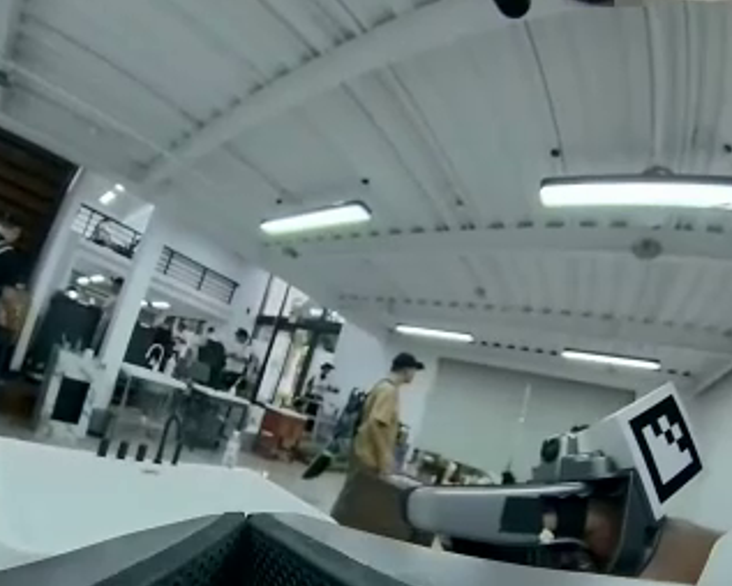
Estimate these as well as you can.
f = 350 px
Operator: Which is closer to the camera if you compare the spot at pixel (432, 342) and the spot at pixel (128, 123)?
Robot: the spot at pixel (128, 123)
Operator: What's the camera depth reading for the spot at pixel (317, 49)? A rough figure will do.
Robot: 6 feet
Operator: Give me the range from the camera to the spot at pixel (389, 254). A rough figure will do.
Robot: 12 feet
Operator: Find the depth of the spot at pixel (396, 144). A rough figure will do.
Robot: 8 feet
Operator: Depth-wise, which is further back, the spot at pixel (504, 423) or the spot at pixel (211, 178)?
Robot: the spot at pixel (504, 423)
Operator: Please estimate how far the spot at pixel (396, 144) lies from the spot at pixel (389, 254). A rough figure will do.
Robot: 5 feet
Operator: What distance is there between the spot at pixel (317, 49) and the spot at pixel (211, 178)? A rough figure will do.
Robot: 6 feet
